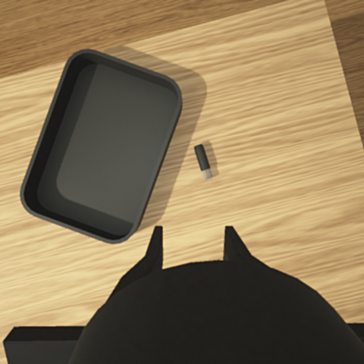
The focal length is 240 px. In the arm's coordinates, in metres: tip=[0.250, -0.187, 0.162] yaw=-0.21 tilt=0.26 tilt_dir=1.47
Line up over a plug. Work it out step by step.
Plug: pixel (202, 161)
Spot straight below the gripper: (187, 204)
Offset right in the image ≈ 0.022 m
Offset up in the image ≈ 0.067 m
Image right, in the arm's axes = (cos(yaw), sin(yaw)) = (cos(-0.21), sin(-0.21)) = (0.978, -0.208)
Image up, in the arm's axes = (-sin(yaw), cos(yaw)) = (0.208, 0.978)
Move = offset right · image right + offset up · image up = 0.022 · (0.978, -0.208) + 0.067 · (0.208, 0.978) = (0.035, 0.061) m
New position = tip + move = (0.250, -0.187) + (0.035, 0.061) = (0.285, -0.126) m
Distance to move = √(0.035² + 0.061²) = 0.070 m
Lined up before moving (within 0.02 m)? 0.070 ≥ 0.02, so no
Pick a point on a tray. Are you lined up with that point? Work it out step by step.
Tray: pixel (102, 146)
Spot straight below the gripper: (187, 204)
Offset right in the image ≈ -0.132 m
Offset up in the image ≈ 0.091 m
Image right, in the arm's axes = (cos(yaw), sin(yaw)) = (cos(-0.21), sin(-0.21)) = (0.978, -0.208)
Image up, in the arm's axes = (-sin(yaw), cos(yaw)) = (0.208, 0.978)
Move = offset right · image right + offset up · image up = -0.132 · (0.978, -0.208) + 0.091 · (0.208, 0.978) = (-0.110, 0.116) m
New position = tip + move = (0.250, -0.187) + (-0.110, 0.116) = (0.140, -0.071) m
Distance to move = √((-0.110)² + 0.116²) = 0.160 m
Lined up (within 0.02 m)? 0.160 ≥ 0.02, so no
